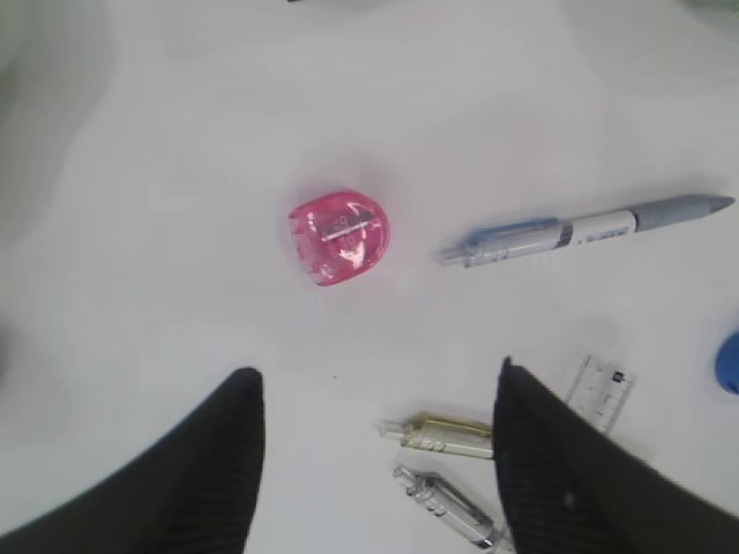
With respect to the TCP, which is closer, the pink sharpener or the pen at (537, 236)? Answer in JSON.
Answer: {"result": "pink sharpener"}
